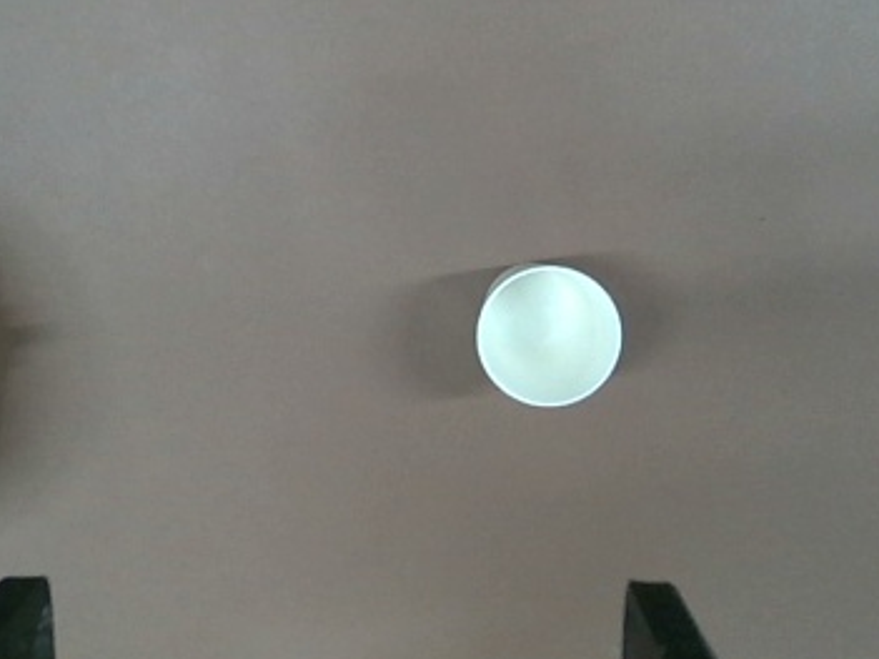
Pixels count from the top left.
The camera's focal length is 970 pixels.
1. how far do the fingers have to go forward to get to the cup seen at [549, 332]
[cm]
Approximately 39.3 centimeters.
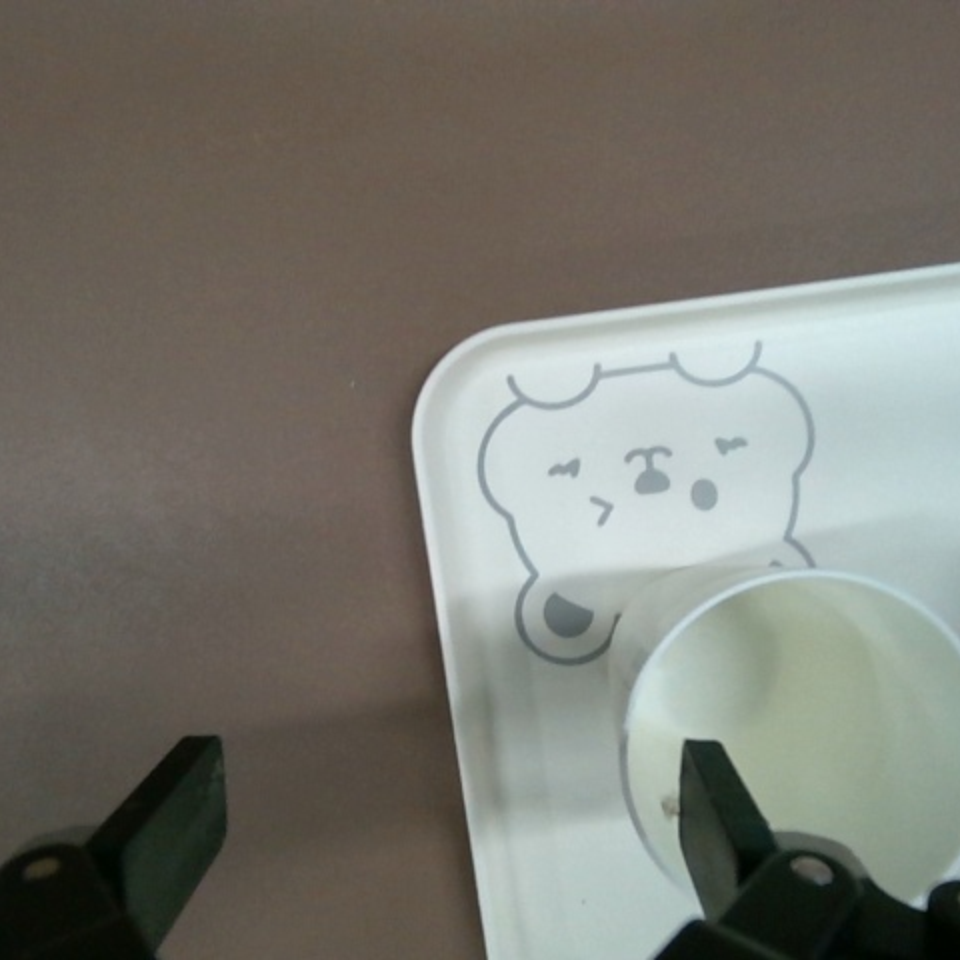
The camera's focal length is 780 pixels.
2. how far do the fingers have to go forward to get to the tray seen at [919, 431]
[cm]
Approximately 8.2 centimeters.
